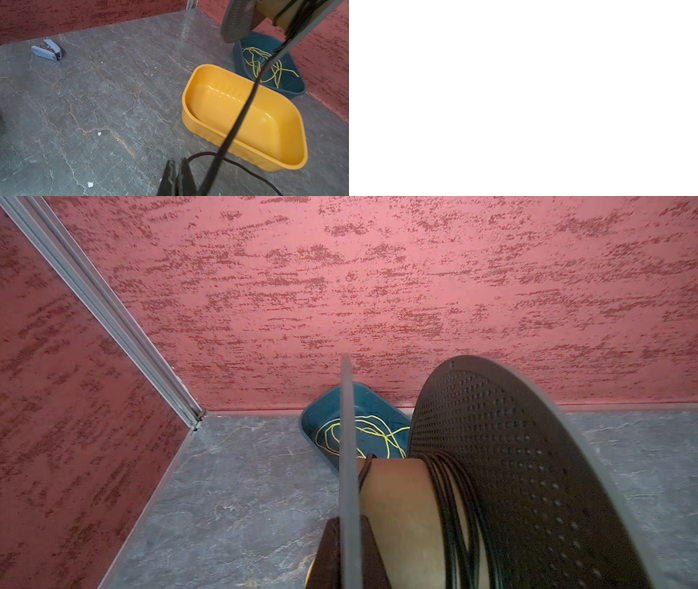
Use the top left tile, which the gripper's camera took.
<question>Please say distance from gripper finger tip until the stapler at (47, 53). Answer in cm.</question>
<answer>Something like 44.0 cm.</answer>
